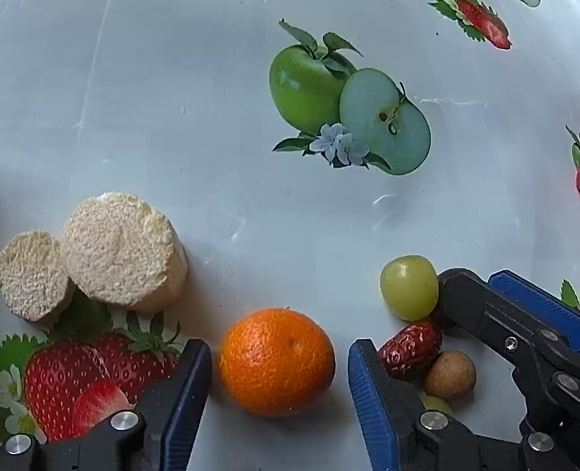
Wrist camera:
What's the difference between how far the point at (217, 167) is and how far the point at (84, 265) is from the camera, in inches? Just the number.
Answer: 1.9
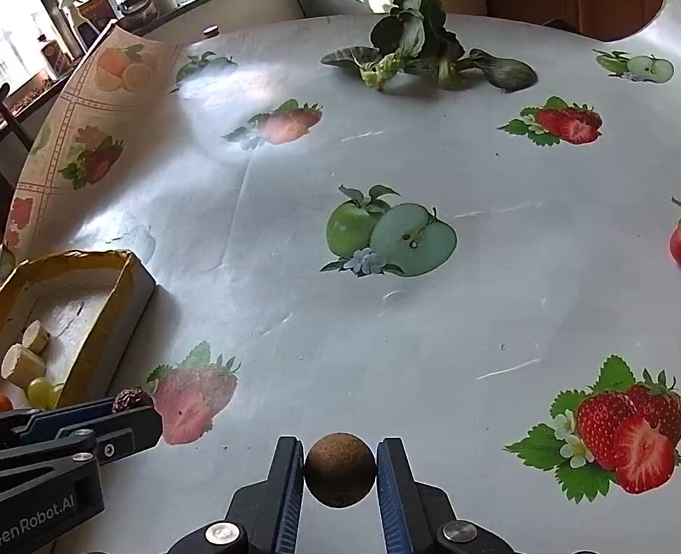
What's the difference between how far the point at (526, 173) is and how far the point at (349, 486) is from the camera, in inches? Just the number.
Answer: 7.4
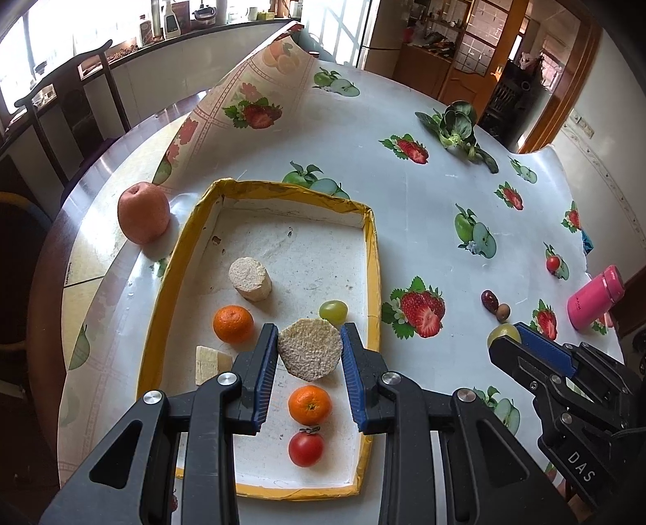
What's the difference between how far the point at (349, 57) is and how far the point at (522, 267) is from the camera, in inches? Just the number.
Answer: 32.8
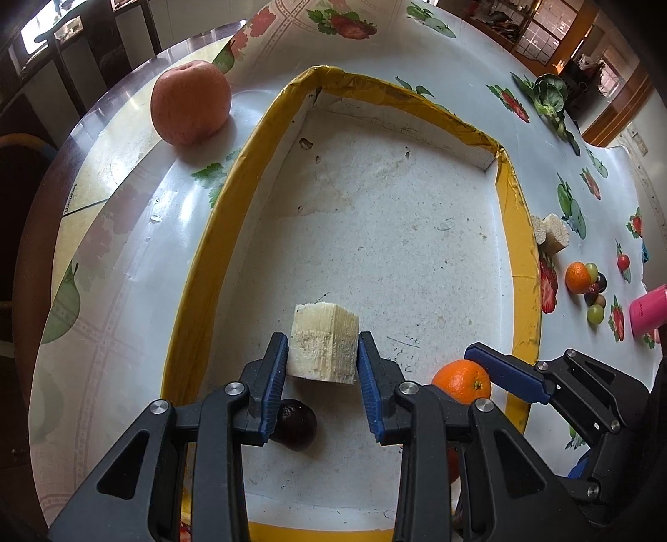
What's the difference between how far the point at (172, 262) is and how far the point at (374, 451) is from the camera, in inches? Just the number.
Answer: 1.0
